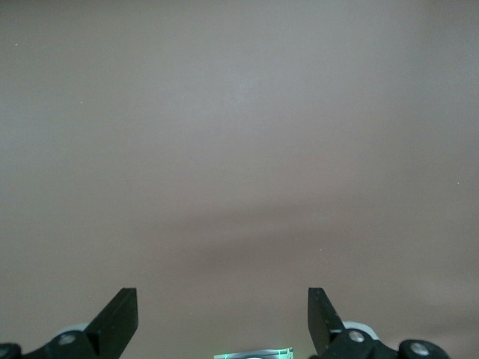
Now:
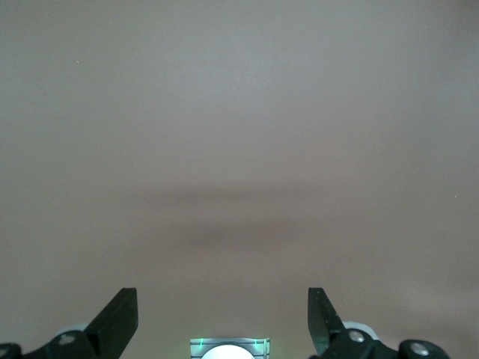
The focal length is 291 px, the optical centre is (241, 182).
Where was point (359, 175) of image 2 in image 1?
[358, 174]
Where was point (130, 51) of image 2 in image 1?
[127, 86]
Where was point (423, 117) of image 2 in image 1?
[412, 110]
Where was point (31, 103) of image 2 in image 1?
[43, 145]
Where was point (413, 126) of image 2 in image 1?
[403, 121]
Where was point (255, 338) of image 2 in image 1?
[278, 349]
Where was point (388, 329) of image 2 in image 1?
[412, 326]
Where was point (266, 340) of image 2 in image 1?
[288, 350]
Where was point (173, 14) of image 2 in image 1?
[162, 48]
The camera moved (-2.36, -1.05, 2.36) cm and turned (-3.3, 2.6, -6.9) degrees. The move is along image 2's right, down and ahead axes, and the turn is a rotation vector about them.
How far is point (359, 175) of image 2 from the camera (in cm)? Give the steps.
In image 1: (358, 174)
Lens distortion: small
Without the rotation = (358, 174) rotated by (3.3, -2.6, 6.9) degrees = (344, 171)
Shift in x = 344 - 359 = -15 px
Pixels from centre = 344 - 241 = 103 px
Depth = (focal length * move right - pixels from centre * move ahead) / shift = (291 * (-2.36) - 103 * 2.36) / (-15) = (-686.76 - 243.08) / (-15) = -929.84 / (-15) = 62.0 cm
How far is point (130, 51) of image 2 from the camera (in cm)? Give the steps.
In image 1: (127, 86)
Lens distortion: small
Without the rotation = (127, 86) rotated by (3.3, -2.6, 6.9) degrees = (123, 51)
Shift in x = 123 - 130 = -7 px, too small to triangulate
Estimated depth: about 56.2 cm
